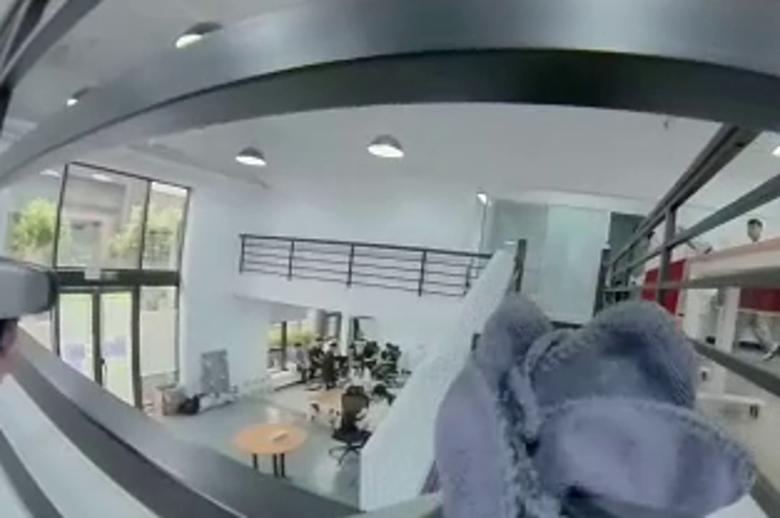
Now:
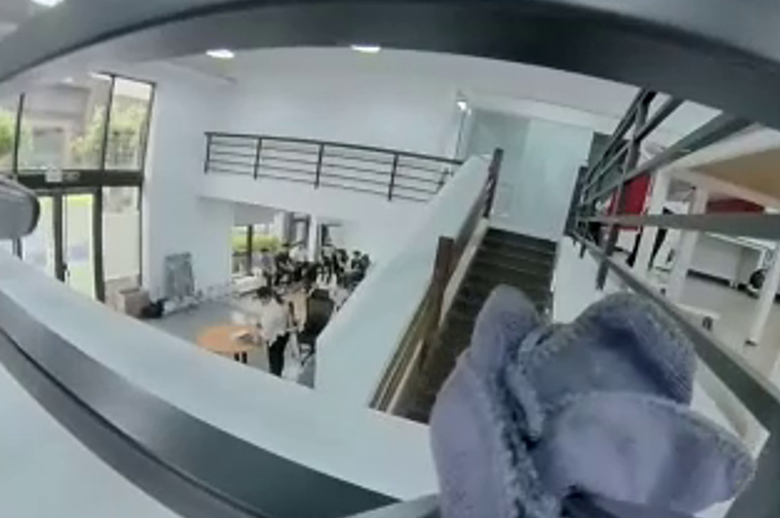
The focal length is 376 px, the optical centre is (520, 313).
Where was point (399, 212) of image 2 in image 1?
[430, 307]
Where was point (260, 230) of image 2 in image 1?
[293, 325]
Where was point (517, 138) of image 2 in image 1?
[538, 225]
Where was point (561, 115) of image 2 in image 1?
[579, 201]
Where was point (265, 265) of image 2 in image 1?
[299, 359]
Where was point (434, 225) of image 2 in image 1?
[465, 319]
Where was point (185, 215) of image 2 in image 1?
[221, 313]
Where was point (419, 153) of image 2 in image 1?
[447, 249]
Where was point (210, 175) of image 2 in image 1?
[245, 275]
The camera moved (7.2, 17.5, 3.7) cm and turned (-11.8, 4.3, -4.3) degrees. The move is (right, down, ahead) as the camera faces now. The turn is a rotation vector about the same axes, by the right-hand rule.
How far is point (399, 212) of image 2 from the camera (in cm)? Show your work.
In image 1: (430, 307)
Lens distortion: small
Corrected for the turn = (430, 307) rotated by (11.8, -4.3, 4.3) degrees = (400, 219)
Shift in y = 219 - 212 = 7 px, too small to triangulate
Depth by eye ≈ 628.0 cm
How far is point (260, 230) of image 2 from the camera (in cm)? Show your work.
In image 1: (293, 325)
Lens distortion: too large to triangulate
Depth by eye ≈ 926.6 cm
